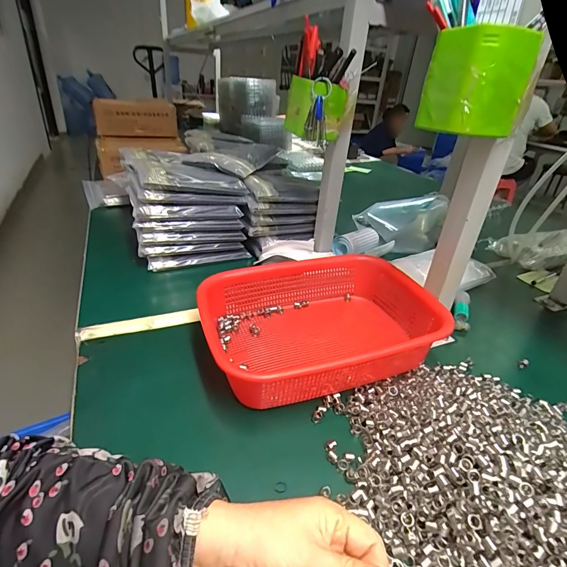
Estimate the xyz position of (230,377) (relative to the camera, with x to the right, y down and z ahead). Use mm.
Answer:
(-51, 91, 342)

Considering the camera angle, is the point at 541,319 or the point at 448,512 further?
the point at 541,319

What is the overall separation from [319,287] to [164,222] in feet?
0.971

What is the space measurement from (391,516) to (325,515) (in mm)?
89

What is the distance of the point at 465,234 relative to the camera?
1.358ft

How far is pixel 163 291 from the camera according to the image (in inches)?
26.87

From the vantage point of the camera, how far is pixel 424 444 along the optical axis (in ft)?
1.087

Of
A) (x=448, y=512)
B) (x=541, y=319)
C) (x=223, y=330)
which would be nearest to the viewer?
(x=448, y=512)

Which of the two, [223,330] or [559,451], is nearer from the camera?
[559,451]

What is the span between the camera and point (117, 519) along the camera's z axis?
0.221 m

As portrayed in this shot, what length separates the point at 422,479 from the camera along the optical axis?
12.01 inches

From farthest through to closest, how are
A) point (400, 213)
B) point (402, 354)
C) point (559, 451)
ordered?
point (400, 213)
point (402, 354)
point (559, 451)

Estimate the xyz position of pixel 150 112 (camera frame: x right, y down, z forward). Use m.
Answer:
(-0.478, -0.615, 1.272)

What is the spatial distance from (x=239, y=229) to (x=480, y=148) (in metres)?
0.425

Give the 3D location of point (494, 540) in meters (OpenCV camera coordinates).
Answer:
(0.156, 0.190, 0.261)

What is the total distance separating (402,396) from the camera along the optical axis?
0.392 meters

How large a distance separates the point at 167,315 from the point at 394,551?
1.277ft

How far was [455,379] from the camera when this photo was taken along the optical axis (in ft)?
1.408

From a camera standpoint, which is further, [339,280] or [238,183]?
[238,183]

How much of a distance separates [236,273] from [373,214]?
503 mm

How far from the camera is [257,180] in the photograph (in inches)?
27.58

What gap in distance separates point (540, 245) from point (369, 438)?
0.690 meters

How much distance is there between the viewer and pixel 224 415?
1.242 ft
